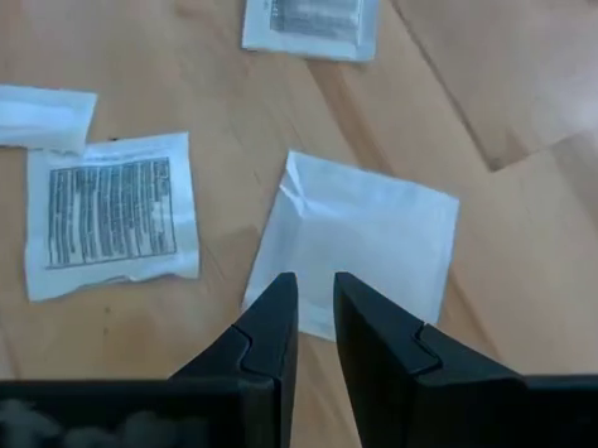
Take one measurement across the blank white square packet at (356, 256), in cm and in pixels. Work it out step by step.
True span ≈ 6.5 cm
Edge pixels: (263, 232), (445, 280)
Apparent span = √((445 − 263)² + (280 − 232)²) = 188 px
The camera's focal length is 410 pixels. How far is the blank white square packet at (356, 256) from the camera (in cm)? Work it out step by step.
Depth = focal length × true span ÷ apparent span = 410 × 6.5 ÷ 188 = 14.2 cm
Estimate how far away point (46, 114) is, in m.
0.145
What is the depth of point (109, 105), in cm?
14.8
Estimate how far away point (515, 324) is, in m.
0.140
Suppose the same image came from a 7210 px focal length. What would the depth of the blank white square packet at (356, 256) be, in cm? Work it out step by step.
Depth = focal length × true span ÷ apparent span = 7210 × 6.5 ÷ 188 = 249.3 cm
